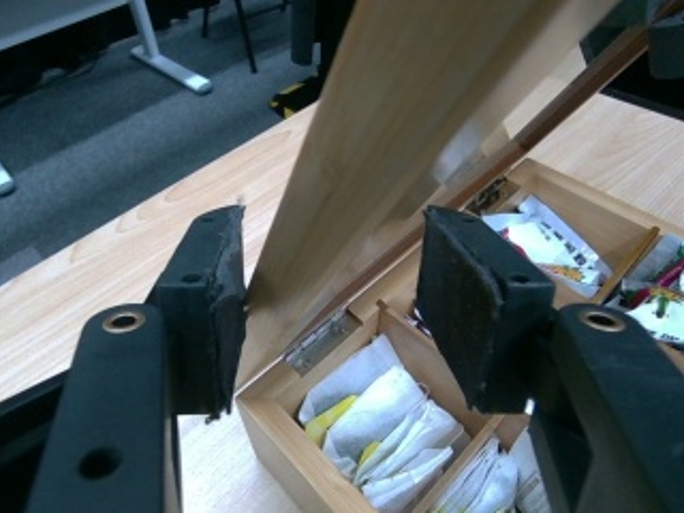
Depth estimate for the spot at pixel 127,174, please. Maybe 142.8 centimeters.
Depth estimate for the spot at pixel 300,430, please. Maybe 18.3 centimeters.
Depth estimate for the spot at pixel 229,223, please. Maybe 10.2 centimeters.
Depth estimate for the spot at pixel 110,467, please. Maybe 5.0 centimeters.
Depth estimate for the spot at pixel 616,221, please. Maybe 26.9 centimeters.
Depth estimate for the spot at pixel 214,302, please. Maybe 7.9 centimeters.
